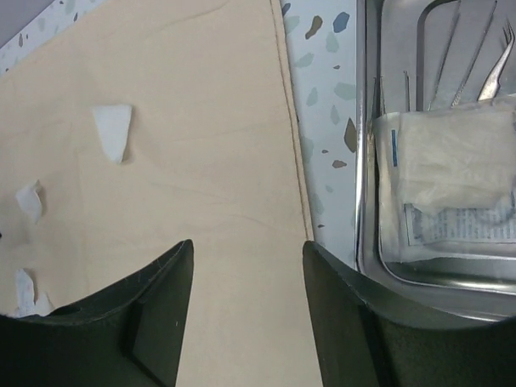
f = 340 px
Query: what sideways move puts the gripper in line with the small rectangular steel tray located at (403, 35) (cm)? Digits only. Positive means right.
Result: 11
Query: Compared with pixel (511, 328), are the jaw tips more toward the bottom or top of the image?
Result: top
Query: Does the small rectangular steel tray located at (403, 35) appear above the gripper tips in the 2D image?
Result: yes
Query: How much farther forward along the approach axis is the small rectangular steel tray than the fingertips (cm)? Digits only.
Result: 17
